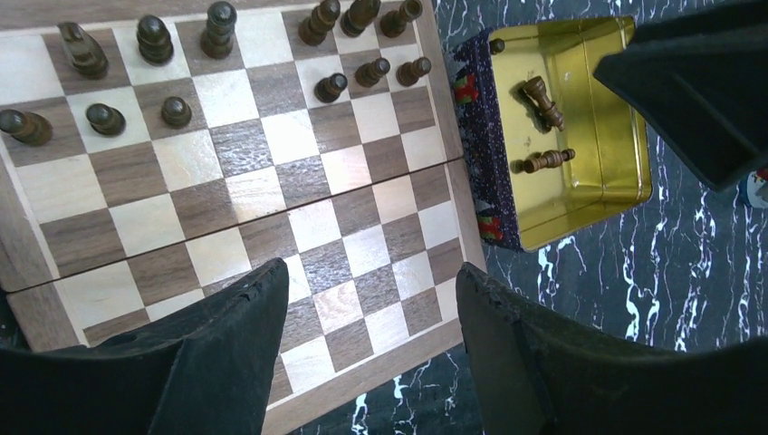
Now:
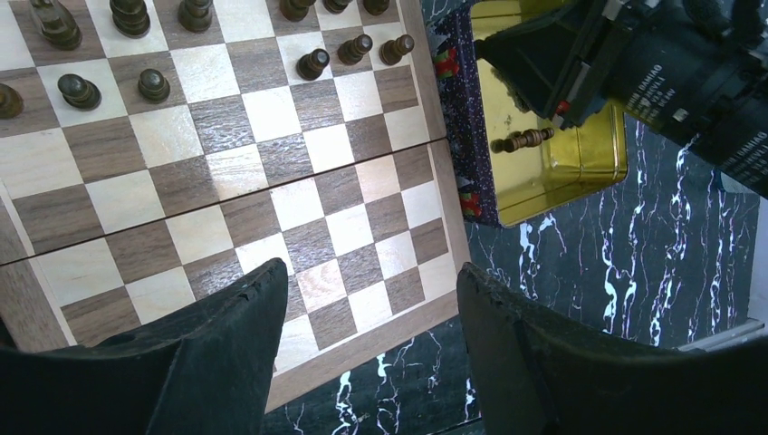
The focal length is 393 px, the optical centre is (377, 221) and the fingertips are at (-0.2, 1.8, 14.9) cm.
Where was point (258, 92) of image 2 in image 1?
[277, 116]
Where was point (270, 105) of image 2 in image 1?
[288, 128]
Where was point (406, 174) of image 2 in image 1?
[424, 194]
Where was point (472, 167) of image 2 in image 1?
[492, 191]
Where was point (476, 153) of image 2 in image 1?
[497, 178]
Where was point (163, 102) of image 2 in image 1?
[185, 127]
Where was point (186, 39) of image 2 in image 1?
[207, 65]
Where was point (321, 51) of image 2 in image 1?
[339, 75]
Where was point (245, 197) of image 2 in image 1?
[264, 219]
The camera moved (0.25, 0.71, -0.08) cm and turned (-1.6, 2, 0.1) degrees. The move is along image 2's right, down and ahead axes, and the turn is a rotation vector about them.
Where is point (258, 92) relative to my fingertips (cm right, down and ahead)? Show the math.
Match in image 1: (277, 116)
Lens distortion: small
Without the rotation = (277, 116) rotated by (1.6, -2, -0.1) degrees = (261, 103)
Disparity in y = 103 - 92 = 11 px
Pixels from centre = 103 - 221 = -118 px
Depth = (focal length * move down - pixels from centre * move ahead) / disparity = (393 * 0.71 - (-118) * (-0.08)) / 11 = (279.03 - 9.44) / 11 = 269.59 / 11 = 24.5 cm
Right of the camera = (x - centre x) * depth / focal length = (258 - 377) * 24.5 / 393 = -7.4 cm
Down from the camera = (y - centre y) * depth / focal length = (92 - 221) * 24.5 / 393 = -8.0 cm
From the fingertips = (right, down, depth) - fingertips = (-7.4, -8.0, 24.5) - (-0.2, 1.8, 14.9) = (-7.2, -9.8, 9.6) cm
Would closing now pinch that exact spot? no
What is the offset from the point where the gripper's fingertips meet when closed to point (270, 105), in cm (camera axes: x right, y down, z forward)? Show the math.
Match in image 1: (288, 128)
Lens distortion: small
Without the rotation = (288, 128) rotated by (1.6, -2, -0.1) degrees = (273, 116)
Disparity in y = 116 - 105 = 11 px
Pixels from centre = 116 - 221 = -105 px
Depth = (focal length * move down - pixels from centre * move ahead) / disparity = (393 * 0.71 - (-105) * (-0.08)) / 11 = (279.03 - 8.4) / 11 = 270.63 / 11 = 24.6 cm
Right of the camera = (x - centre x) * depth / focal length = (270 - 377) * 24.6 / 393 = -6.7 cm
Down from the camera = (y - centre y) * depth / focal length = (105 - 221) * 24.6 / 393 = -7.3 cm
From the fingertips = (right, down, depth) - fingertips = (-6.7, -7.3, 24.6) - (-0.2, 1.8, 14.9) = (-6.5, -9.1, 9.7) cm
Would closing now pinch that exact spot? no
